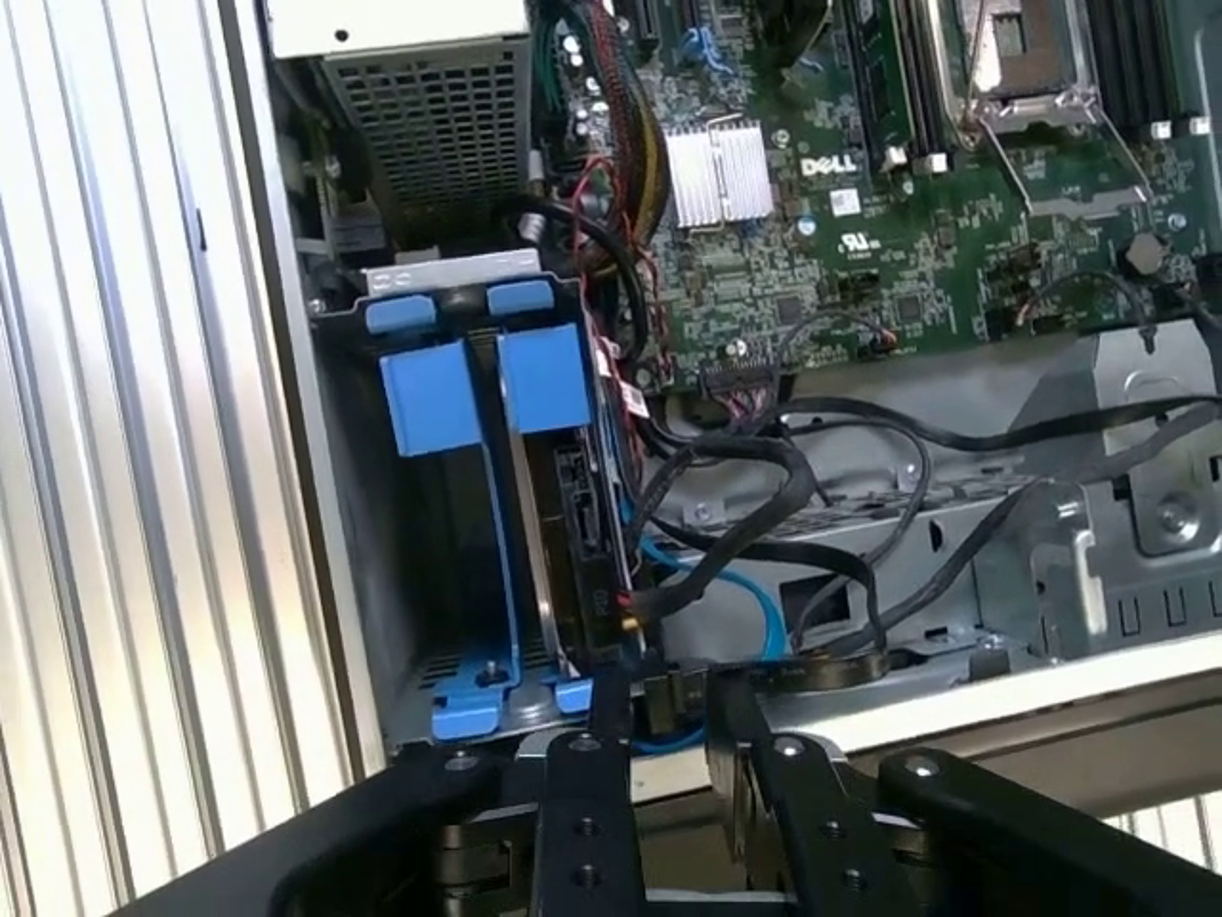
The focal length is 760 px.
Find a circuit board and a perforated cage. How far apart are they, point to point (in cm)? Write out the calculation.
Circuit board: at (919, 253), depth ≈ 35.2 cm
Perforated cage: at (440, 113), depth ≈ 21.9 cm
Offset in the image plane ≈ 19.4 cm
Depth offset = 35.2 − 21.9 = 13.3 cm
Distance = √(offset in the image plane² + depth offset²) = √(19.4² + 13.3²) = 23.5 cm
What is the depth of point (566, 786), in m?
0.097
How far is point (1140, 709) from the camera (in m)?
0.202
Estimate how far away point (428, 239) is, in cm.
32.5
